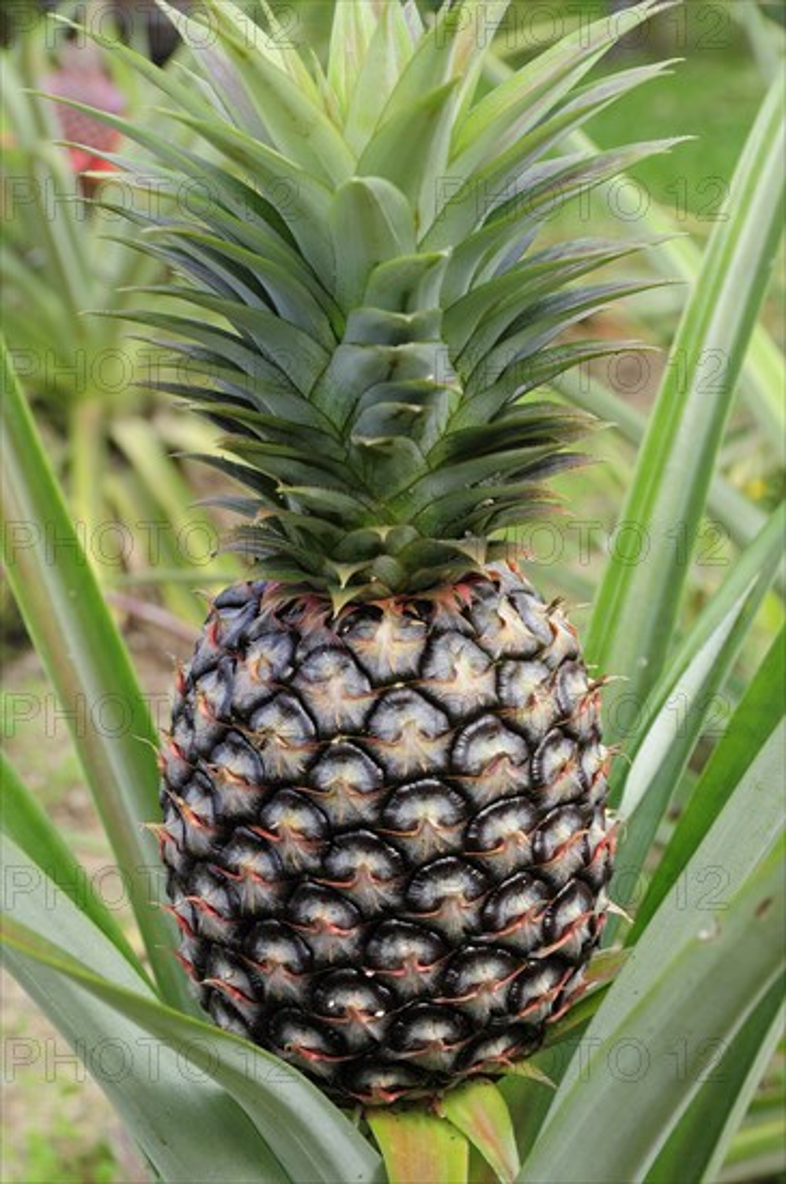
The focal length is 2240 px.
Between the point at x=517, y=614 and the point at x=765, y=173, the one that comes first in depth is the point at x=517, y=614.
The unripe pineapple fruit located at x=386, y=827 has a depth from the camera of six hundred nineteen millimetres.
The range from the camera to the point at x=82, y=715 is seven hundred thirteen millimetres.
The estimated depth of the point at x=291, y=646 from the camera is six hundred thirty millimetres.
